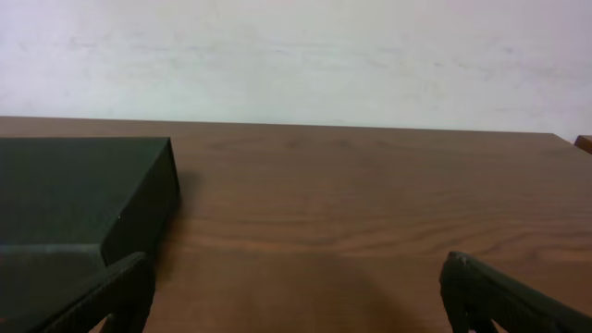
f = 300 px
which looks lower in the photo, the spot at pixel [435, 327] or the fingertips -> The spot at pixel [435, 327].
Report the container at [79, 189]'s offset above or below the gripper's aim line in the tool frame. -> 62 millimetres down.
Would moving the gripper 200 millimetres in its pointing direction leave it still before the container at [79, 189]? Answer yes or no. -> No.
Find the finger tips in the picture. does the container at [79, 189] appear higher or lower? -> Higher.
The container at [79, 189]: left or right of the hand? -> Left.
